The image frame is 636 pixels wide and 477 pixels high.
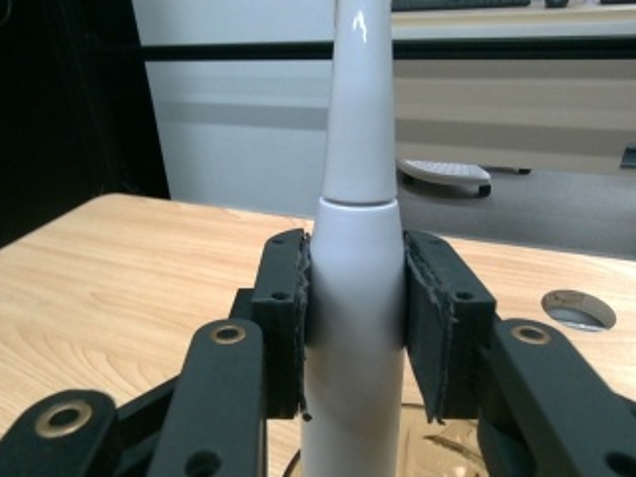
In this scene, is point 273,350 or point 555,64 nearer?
point 273,350

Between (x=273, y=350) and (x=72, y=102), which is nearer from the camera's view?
(x=273, y=350)

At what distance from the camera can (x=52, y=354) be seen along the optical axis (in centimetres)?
31.6

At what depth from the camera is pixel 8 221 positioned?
1.256m

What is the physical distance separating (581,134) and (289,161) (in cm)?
88.0

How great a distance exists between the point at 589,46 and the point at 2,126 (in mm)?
1436

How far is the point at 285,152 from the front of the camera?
1479 millimetres

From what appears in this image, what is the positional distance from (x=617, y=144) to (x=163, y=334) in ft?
4.256

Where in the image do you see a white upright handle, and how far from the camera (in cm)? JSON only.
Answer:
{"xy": [352, 299], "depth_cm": 9.0}

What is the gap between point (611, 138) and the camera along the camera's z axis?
1168 millimetres

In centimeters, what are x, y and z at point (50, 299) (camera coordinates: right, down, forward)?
(-23.5, 5.3, 37.6)

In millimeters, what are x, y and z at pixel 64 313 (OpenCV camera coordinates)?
(-212, 62, 358)

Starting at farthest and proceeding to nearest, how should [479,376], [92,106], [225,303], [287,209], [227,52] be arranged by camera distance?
[287,209] > [92,106] > [227,52] > [225,303] > [479,376]

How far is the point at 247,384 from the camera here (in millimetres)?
59

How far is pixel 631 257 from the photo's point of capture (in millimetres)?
1410

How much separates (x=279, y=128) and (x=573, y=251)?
42.06 inches

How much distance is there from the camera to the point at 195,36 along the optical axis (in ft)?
4.449

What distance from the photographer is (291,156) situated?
147.7 centimetres
